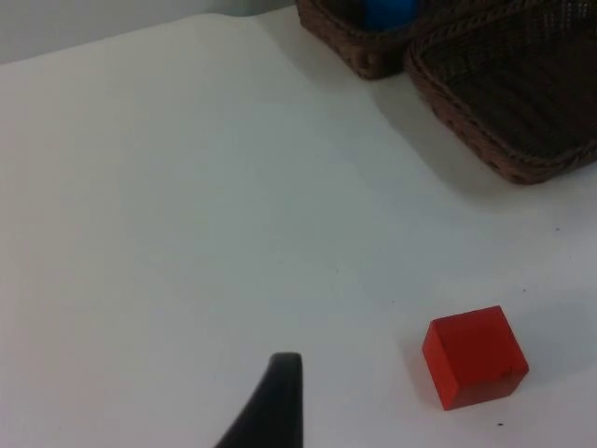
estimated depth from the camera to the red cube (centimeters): 37
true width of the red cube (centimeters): 7
